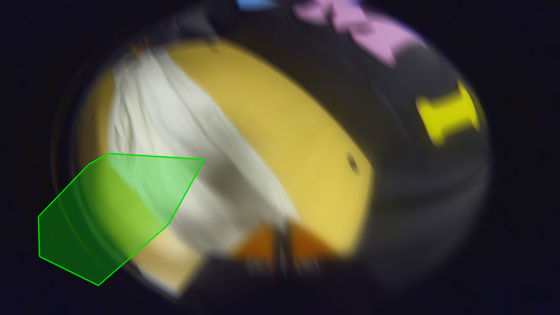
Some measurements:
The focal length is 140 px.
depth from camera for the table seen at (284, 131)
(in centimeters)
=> 32.6
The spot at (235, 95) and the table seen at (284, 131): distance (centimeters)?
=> 16.4
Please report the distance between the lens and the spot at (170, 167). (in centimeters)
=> 15.2
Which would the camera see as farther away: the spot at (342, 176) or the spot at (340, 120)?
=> spot at (340, 120)
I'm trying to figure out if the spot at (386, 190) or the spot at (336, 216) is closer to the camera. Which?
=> spot at (336, 216)
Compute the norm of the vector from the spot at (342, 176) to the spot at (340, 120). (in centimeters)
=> 27.3
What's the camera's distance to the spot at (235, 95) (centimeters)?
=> 30.3
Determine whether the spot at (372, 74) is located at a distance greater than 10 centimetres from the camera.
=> yes
